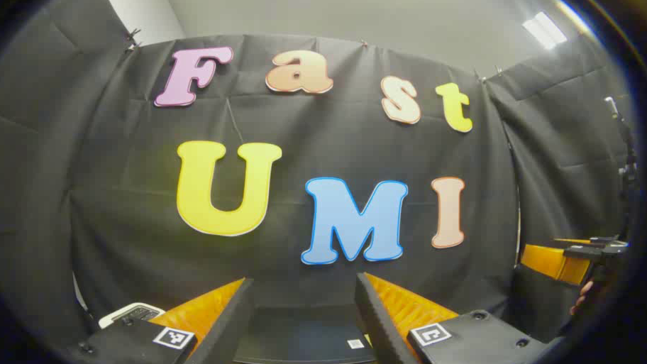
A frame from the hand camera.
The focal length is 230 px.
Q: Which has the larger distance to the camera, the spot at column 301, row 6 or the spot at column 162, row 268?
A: The farther one is the spot at column 301, row 6.
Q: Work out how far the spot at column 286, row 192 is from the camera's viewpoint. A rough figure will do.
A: The spot at column 286, row 192 sits about 71cm away.
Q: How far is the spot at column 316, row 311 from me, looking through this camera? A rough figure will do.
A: I'd say 65cm.
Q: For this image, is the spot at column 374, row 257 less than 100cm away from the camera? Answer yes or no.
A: yes
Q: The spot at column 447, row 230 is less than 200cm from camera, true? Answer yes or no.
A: yes
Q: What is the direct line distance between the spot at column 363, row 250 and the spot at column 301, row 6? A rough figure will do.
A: The distance is about 242cm.
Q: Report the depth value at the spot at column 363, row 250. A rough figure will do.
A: It's 73cm away.
